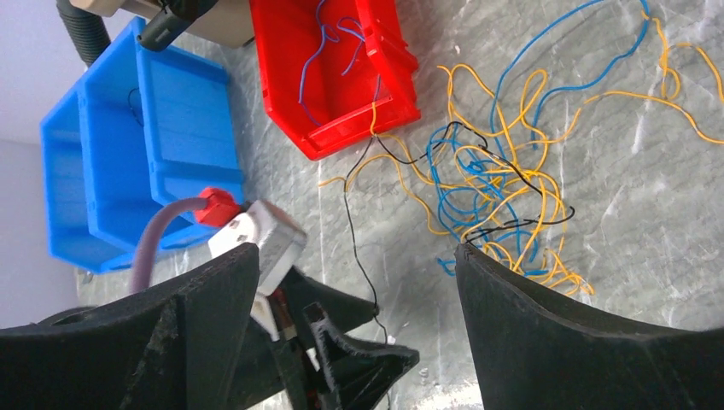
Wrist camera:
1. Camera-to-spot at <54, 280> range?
It's about 75 cm away.
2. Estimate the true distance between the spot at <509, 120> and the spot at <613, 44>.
About 8 cm apart.
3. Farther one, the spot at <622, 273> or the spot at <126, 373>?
The farther one is the spot at <622, 273>.
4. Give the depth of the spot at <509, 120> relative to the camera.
Approximately 29 cm.
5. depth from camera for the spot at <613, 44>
The depth is 25 cm.
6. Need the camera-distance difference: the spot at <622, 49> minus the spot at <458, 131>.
Something like -6 cm.
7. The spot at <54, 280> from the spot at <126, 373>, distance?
About 92 cm, straight-line.
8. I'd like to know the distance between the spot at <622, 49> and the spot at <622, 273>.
They're about 15 cm apart.
